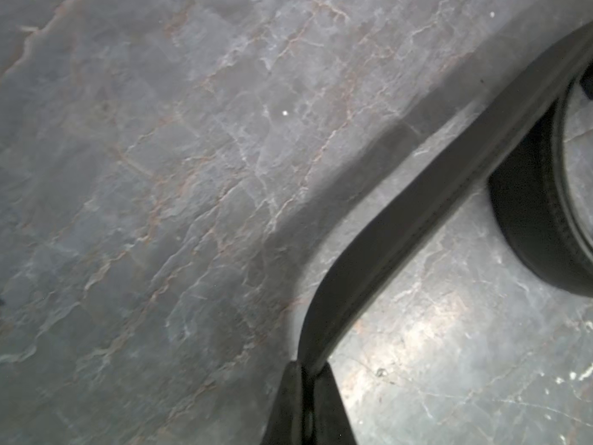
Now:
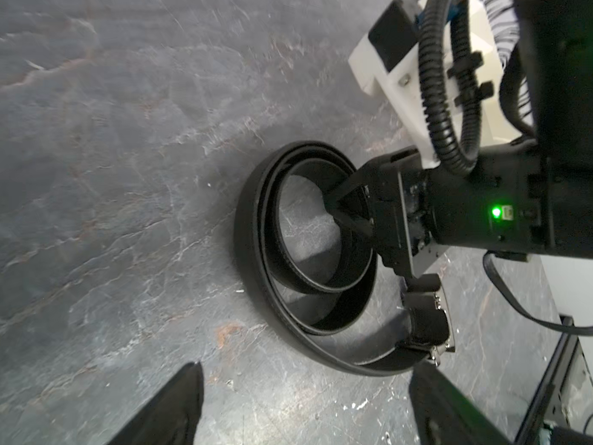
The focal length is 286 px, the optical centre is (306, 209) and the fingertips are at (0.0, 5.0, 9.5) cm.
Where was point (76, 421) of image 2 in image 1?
out of view
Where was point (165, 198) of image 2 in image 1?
[233, 152]
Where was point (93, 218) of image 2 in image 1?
[156, 206]
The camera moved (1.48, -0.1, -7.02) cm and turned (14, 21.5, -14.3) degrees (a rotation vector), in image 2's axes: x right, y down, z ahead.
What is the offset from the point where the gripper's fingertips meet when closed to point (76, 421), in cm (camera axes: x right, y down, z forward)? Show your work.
Match in image 1: out of view, so can't triangulate
Depth by eye ≈ 13.6 cm
Right of the camera ≈ -11.0 cm
Down from the camera ≈ 9.5 cm
From the fingertips = (right, down, depth) − fingertips = (-11.0, 9.5, 13.6) − (0.0, 5.0, 9.5) = (-11.0, 4.5, 4.1) cm
If I closed now, would that point be between the fingertips? no
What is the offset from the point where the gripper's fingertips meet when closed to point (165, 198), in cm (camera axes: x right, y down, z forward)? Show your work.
Match in image 1: (233, 152)
Lens distortion: small
Corrected for the turn = (233, 152) rotated by (-14, -21.5, 14.3) degrees = (116, 185)
Disparity in x = 116 − 165 = -49 px
Pixels from centre = 116 − 306 = -190 px
Depth = (focal length × move right − pixels from centre × move ahead) ÷ disparity = (286 × 1.48 − (-190) × (-7.02)) ÷ (-49) = (423.28 − 1333.8) ÷ (-49) = -910.52 ÷ (-49) = 18.6 cm
Right of the camera = (x − centre x) × depth ÷ focal length = (165 − 306) × 18.6 ÷ 286 = -9.2 cm
Down from the camera = (y − centre y) × depth ÷ focal length = (198 − 209) × 18.6 ÷ 286 = -0.7 cm
From the fingertips = (right, down, depth) − fingertips = (-9.2, -0.7, 18.6) − (0.0, 5.0, 9.5) = (-9.2, -5.7, 9.1) cm
If I closed now, would that point be between the fingertips? no
